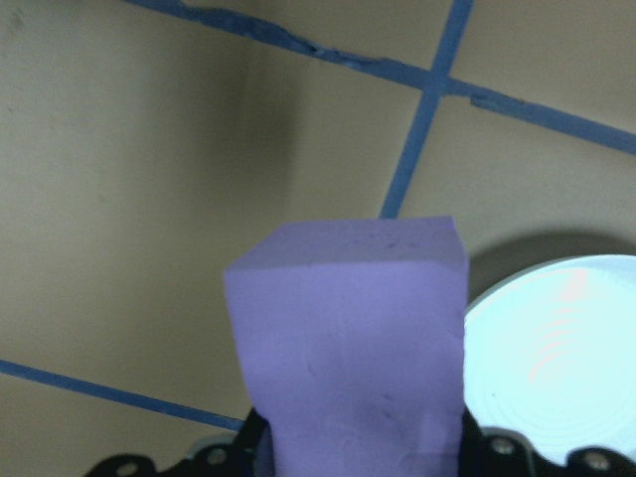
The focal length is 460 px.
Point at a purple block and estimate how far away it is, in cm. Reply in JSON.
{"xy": [348, 308], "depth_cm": 11.2}
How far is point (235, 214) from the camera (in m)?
0.258
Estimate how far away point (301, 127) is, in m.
0.242
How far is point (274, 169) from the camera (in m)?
0.249
